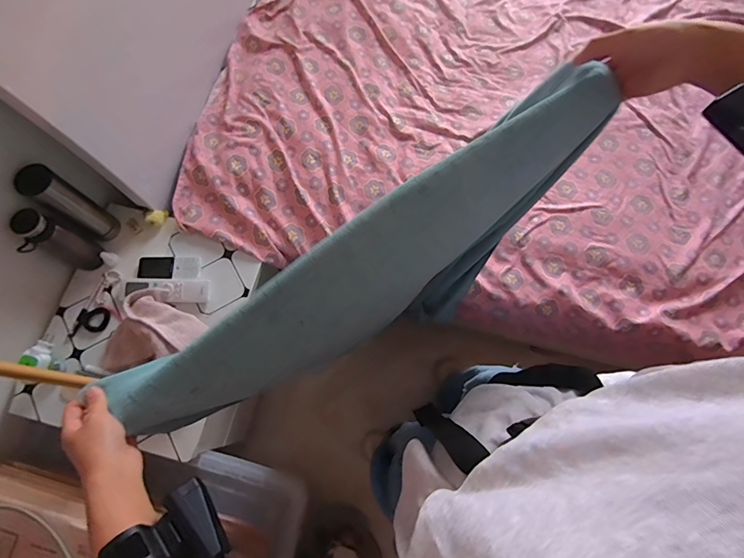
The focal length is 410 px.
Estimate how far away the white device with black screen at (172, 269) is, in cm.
89.4
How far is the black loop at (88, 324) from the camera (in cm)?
86.3
